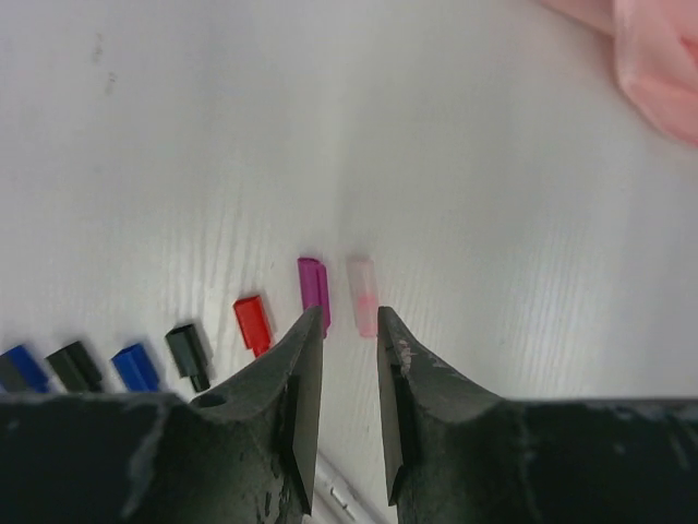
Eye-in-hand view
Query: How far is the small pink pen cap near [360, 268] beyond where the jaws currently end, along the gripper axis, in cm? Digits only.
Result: 5.7
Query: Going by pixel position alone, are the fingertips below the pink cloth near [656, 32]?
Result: yes
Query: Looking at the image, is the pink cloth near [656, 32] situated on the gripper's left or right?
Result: right
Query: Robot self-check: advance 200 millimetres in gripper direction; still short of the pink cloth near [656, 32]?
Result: no
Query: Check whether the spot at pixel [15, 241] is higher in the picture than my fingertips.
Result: yes
